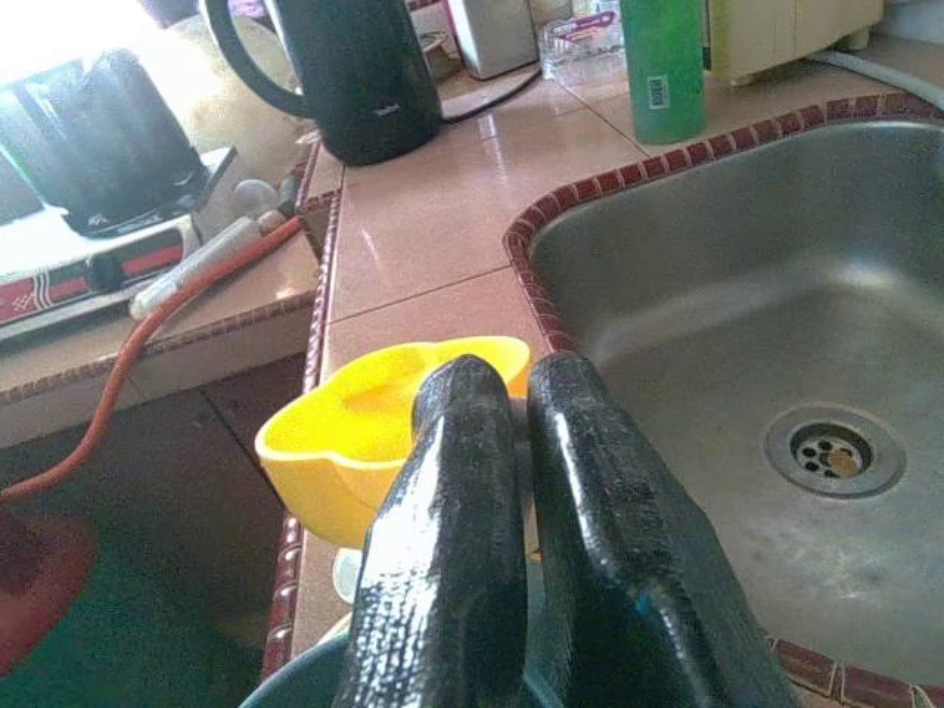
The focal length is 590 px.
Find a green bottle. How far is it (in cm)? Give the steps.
Location: (660, 28)
Edges: (629, 72), (702, 69)
Apparent size = sqrt((702 - 629)**2 + (72 - 69)**2) = 73 px
True size ~ 5.6 cm
Distance = focal length * true size / apparent size = 590 * 5.6 / 73 = 45.3 cm
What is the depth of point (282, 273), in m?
0.752
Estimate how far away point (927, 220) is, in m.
0.436
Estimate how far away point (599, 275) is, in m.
0.506
